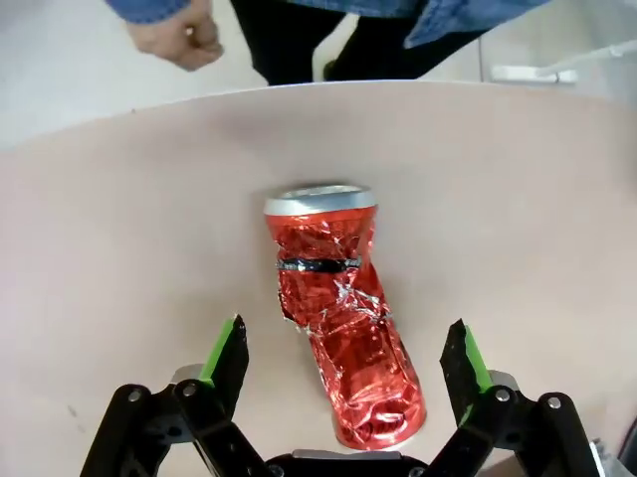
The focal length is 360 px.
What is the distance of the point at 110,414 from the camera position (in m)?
0.081

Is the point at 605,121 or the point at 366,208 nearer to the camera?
the point at 366,208

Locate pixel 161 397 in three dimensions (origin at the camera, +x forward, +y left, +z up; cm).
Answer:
(9.4, 4.7, -4.6)

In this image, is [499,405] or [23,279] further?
[23,279]

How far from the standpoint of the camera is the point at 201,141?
17.1 centimetres

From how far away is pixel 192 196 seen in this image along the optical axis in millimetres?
175

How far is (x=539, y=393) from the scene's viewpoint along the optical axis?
226mm

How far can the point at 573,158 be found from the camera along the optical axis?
203 mm

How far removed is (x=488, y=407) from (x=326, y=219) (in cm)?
9.4

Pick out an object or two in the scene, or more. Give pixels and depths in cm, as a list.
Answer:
- red can [343, 317]: 15.4 cm

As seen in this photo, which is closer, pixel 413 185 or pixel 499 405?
pixel 499 405

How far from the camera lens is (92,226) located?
16.8 centimetres

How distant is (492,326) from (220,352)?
173mm

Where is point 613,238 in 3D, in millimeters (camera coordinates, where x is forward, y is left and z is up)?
(218, -233, 5)

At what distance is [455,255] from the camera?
0.651ft

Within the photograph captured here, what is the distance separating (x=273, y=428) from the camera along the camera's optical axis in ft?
0.652

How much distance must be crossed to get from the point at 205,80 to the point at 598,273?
958mm

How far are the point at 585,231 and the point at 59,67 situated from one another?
49.88 inches
